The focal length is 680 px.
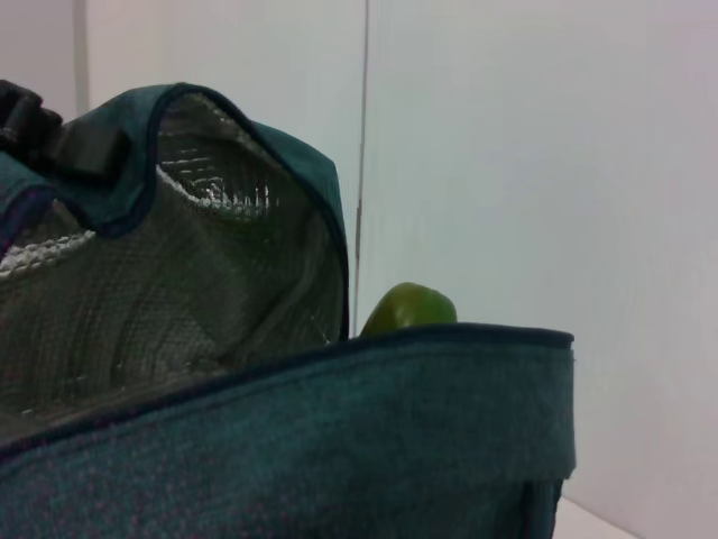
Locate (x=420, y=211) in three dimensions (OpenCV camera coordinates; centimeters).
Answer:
(3.8, -4.3, 48.2)

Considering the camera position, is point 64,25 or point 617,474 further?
point 64,25

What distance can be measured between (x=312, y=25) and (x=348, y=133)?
98mm

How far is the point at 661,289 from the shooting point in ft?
1.178

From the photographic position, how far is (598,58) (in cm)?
36.6

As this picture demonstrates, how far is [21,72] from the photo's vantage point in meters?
1.100

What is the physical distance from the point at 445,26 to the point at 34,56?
0.903 meters

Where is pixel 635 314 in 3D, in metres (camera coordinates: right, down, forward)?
(0.146, 0.024, 0.372)

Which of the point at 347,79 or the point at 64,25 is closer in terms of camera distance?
the point at 347,79

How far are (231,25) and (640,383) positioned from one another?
500 millimetres

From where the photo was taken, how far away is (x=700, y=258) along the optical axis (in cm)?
34.1

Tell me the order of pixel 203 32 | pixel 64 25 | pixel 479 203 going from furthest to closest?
pixel 64 25 → pixel 203 32 → pixel 479 203

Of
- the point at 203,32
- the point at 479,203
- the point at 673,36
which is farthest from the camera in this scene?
the point at 203,32

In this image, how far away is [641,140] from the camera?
35.5 cm

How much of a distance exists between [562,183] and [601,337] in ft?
0.298

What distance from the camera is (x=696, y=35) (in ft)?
1.071

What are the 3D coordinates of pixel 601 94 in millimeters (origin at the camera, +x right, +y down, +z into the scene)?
(126, -95, 367)

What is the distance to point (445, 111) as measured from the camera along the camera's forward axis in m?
0.452

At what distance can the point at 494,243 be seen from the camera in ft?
1.431

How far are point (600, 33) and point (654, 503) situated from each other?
0.259m

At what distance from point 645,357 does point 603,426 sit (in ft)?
0.172

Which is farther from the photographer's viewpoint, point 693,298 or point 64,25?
point 64,25

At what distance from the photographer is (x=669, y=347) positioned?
36.1cm
